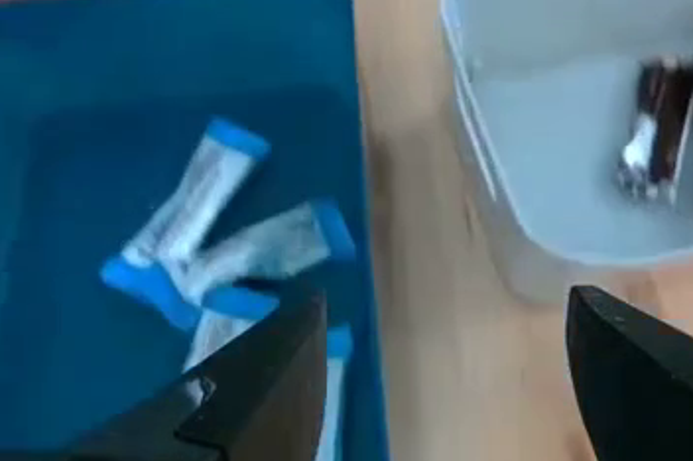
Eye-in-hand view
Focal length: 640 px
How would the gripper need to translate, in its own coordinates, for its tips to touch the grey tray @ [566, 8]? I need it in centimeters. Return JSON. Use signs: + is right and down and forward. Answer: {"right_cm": 6.6, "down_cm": -3.9, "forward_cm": 22.0}
